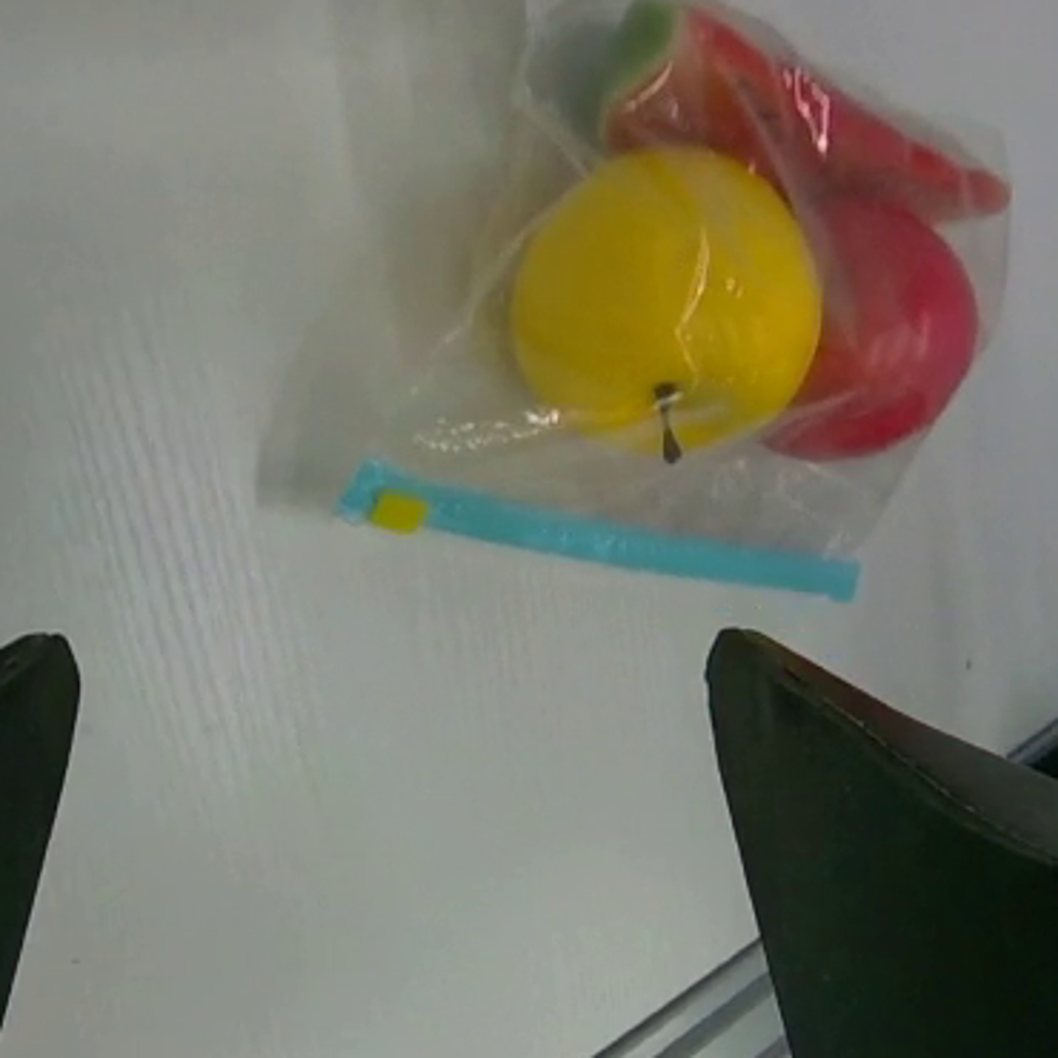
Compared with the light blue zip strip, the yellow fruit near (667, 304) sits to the right in the photo.
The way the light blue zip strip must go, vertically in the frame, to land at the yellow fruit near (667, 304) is up.
